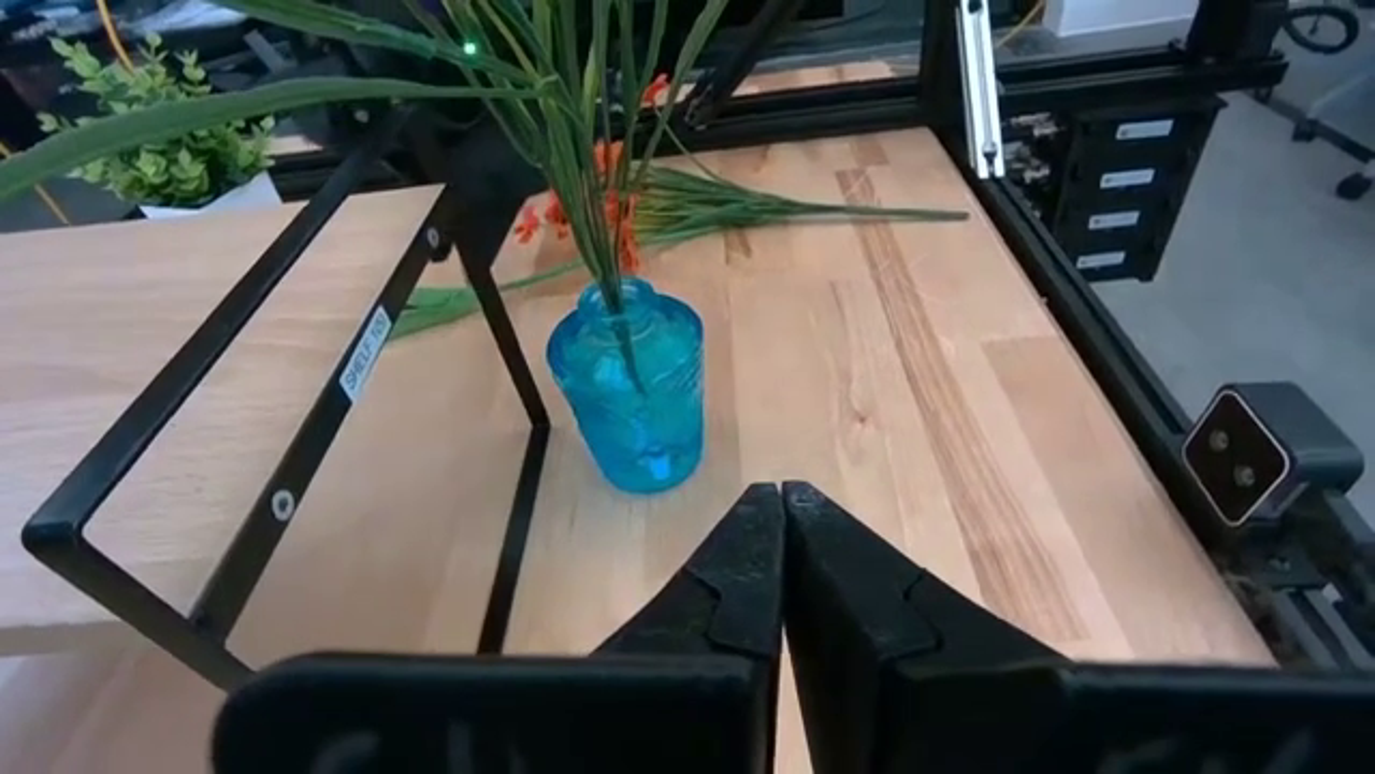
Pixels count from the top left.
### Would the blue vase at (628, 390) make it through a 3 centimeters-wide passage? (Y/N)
N

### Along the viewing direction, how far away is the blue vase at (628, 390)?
It's roughly 0.299 meters from the lens.

